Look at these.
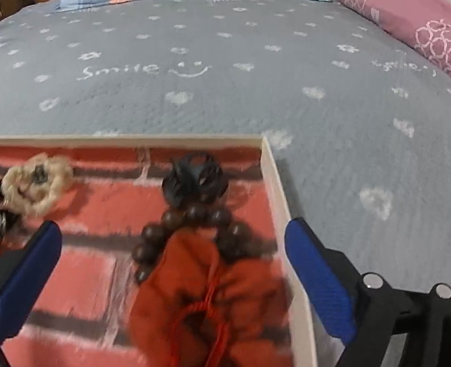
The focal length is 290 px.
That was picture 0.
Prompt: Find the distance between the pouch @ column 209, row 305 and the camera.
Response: The depth is 149 millimetres.

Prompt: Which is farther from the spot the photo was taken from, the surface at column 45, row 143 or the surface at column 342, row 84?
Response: It would be the surface at column 342, row 84.

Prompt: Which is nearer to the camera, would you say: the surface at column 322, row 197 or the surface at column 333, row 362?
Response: The surface at column 333, row 362 is in front.

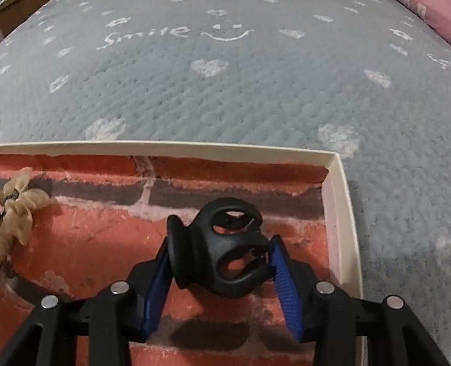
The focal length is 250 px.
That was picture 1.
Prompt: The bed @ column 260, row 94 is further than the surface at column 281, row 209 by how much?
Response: I'd say 66 millimetres.

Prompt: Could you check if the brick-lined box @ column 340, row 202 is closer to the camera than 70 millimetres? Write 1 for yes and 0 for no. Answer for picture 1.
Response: 0

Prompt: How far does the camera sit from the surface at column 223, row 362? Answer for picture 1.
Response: Close to 103 millimetres.

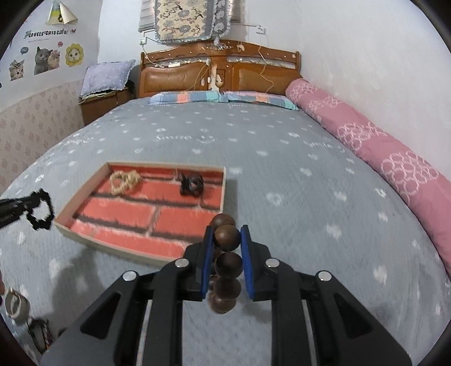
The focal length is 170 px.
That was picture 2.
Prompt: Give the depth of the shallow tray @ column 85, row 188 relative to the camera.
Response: It's 311 millimetres away.

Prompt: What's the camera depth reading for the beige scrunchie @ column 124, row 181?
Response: Somewhere near 343 millimetres.

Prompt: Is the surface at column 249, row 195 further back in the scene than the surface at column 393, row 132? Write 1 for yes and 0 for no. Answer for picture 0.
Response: 0

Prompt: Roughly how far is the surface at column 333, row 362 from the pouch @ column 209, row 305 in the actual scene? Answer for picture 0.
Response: Roughly 101 millimetres in a straight line.

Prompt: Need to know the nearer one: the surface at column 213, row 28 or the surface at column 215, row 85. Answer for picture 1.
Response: The surface at column 215, row 85, it seems.

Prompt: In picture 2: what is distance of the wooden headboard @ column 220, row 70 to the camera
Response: Looks like 1505 millimetres.

